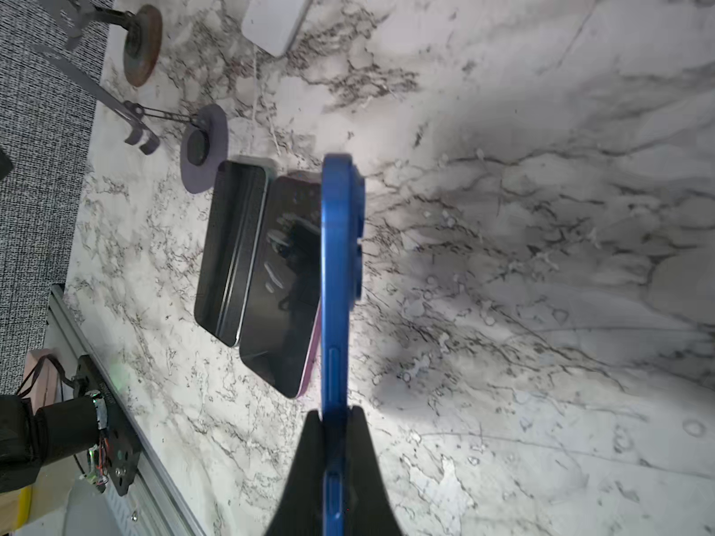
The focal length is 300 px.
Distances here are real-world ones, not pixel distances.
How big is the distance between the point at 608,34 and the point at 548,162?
2.14 inches

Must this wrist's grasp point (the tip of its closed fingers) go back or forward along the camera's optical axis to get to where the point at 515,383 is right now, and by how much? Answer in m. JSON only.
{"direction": "forward", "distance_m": 0.062}

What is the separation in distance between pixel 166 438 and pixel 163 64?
1.336 ft

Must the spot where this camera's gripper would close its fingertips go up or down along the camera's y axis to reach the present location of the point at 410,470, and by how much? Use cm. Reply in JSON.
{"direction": "down", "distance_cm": 6.2}

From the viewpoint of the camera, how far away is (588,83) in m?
0.145

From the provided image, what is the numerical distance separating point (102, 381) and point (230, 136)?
37.3 centimetres

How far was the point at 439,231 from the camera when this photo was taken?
0.574 feet

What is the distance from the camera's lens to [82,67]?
0.458 meters

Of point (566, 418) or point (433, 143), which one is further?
point (433, 143)

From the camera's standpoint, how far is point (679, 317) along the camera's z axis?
13.1cm

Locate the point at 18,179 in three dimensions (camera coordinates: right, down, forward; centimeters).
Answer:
(-56.9, -13.9, 43.9)

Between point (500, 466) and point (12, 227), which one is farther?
point (12, 227)

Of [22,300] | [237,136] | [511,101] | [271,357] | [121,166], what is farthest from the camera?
[22,300]

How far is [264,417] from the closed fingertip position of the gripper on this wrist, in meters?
0.170

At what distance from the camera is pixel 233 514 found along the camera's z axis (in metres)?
0.253

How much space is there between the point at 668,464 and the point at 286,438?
0.205 m

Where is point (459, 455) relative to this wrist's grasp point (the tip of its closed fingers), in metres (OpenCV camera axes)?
(0.064, 0.046, 0.073)

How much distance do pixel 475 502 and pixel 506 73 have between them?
0.207 meters

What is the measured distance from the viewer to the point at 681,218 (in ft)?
0.430

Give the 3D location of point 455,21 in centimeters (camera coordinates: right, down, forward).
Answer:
(5.5, -13.1, 17.2)

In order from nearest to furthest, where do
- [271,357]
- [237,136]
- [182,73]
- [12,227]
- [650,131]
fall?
1. [650,131]
2. [271,357]
3. [237,136]
4. [182,73]
5. [12,227]

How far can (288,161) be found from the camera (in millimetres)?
232

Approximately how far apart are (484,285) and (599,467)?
3.27 inches

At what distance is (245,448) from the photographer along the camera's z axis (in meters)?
0.248

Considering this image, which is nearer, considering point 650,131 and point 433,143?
point 650,131

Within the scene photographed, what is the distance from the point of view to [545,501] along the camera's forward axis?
0.495 feet

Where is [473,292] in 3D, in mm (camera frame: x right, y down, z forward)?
(60, 12, 166)
